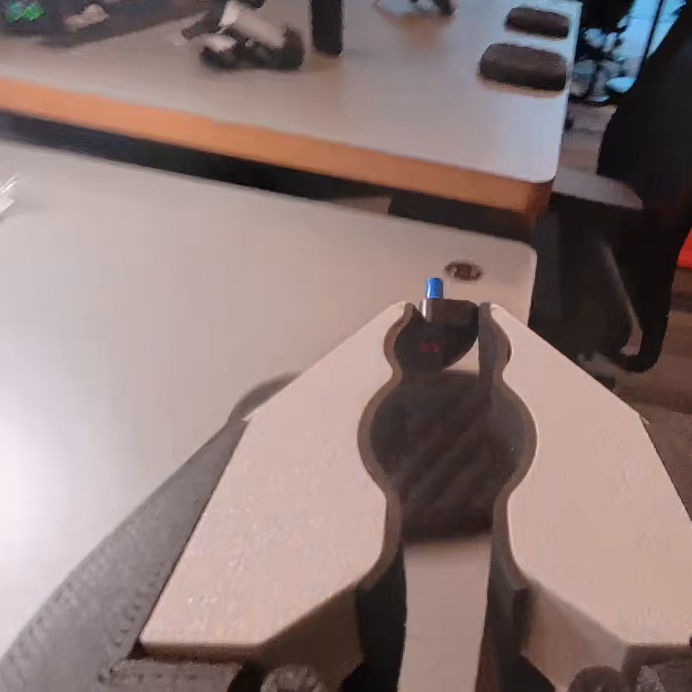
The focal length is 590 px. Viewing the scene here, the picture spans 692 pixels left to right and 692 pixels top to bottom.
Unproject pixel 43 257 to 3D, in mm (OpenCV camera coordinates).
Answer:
(-229, -69, 528)

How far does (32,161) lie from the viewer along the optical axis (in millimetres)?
666

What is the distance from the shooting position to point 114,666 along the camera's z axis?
0.216 ft

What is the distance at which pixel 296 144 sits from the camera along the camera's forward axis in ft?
1.95

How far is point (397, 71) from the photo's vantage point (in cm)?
79.5

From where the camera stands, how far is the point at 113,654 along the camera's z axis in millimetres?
67

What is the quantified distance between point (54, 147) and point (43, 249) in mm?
233

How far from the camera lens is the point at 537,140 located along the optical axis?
0.62 m

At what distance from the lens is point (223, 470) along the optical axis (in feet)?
0.30

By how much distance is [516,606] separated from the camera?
67 mm

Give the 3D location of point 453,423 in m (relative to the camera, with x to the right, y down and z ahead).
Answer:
(0.069, 0.047, 0.353)

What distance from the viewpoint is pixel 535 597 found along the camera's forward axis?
65 millimetres

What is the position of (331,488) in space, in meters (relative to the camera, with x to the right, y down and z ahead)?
(-0.001, 0.020, 0.084)
